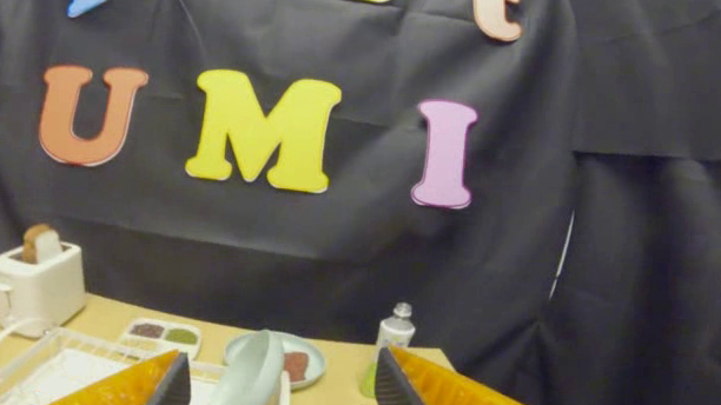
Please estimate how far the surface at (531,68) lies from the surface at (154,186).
The surface at (154,186) lies at a distance from the surface at (531,68) of about 1079 mm.
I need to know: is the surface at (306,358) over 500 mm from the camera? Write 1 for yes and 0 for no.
1
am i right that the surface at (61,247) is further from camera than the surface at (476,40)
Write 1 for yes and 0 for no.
0
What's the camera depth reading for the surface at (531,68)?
The picture puts the surface at (531,68) at a depth of 952 mm.
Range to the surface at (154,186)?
The surface at (154,186) lies at roughly 802 mm from the camera.
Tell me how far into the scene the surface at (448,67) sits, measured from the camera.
From the viewpoint of this photo, the surface at (448,67) is 927 mm away.
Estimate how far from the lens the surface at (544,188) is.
As far as I can tell, the surface at (544,188) is 978 mm from the camera.
